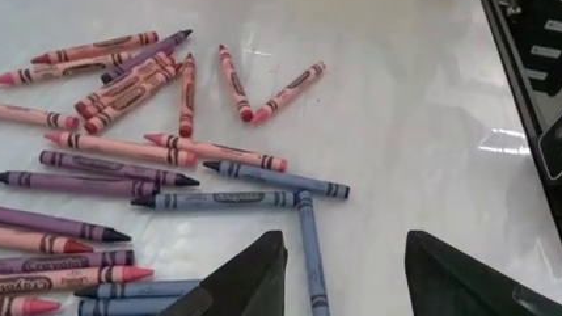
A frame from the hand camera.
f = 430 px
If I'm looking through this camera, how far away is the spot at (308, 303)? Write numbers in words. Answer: Twenty-one centimetres.
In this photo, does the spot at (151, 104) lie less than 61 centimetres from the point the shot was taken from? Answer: Yes.
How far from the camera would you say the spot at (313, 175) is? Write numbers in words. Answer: Twenty-eight centimetres.
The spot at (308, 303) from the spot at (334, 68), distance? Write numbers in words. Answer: Twenty-three centimetres.
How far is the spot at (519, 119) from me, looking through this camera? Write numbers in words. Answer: Thirty-six centimetres.
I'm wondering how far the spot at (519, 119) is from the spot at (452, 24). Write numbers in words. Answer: Eighteen centimetres.
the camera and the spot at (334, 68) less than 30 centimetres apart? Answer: No.
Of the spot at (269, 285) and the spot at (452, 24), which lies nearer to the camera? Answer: The spot at (269, 285).
